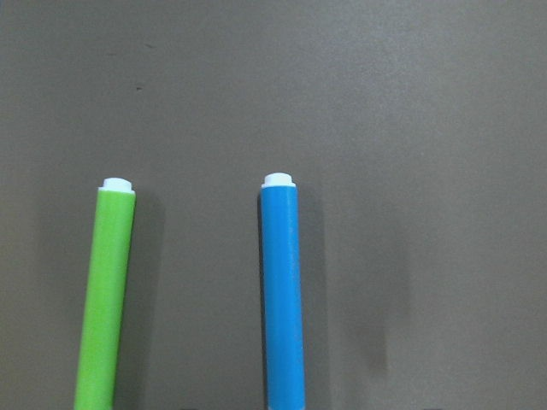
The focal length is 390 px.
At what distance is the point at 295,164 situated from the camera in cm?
16.0

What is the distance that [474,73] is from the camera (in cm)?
16.3

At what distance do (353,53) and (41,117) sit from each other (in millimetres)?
132

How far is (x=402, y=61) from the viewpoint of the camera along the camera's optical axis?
16.4 cm

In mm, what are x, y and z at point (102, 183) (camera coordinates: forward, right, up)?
(159, -69, 8)

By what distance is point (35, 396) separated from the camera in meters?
0.153

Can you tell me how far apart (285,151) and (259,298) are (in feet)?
0.196

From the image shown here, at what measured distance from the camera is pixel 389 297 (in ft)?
0.512

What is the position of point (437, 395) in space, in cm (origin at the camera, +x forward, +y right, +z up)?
(15.3, 6.4, -7.5)

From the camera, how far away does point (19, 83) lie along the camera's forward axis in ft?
0.534

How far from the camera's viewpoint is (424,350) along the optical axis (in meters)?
0.155

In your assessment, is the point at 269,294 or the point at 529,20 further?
the point at 529,20

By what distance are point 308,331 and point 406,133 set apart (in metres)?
0.089

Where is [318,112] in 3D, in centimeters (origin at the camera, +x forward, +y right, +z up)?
(16.2, 1.8, 3.8)

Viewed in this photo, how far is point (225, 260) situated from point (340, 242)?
0.153ft

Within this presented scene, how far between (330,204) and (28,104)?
0.429 ft

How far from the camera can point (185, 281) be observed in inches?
6.16

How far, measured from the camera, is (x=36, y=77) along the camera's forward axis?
0.163 meters

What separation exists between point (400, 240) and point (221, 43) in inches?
4.30
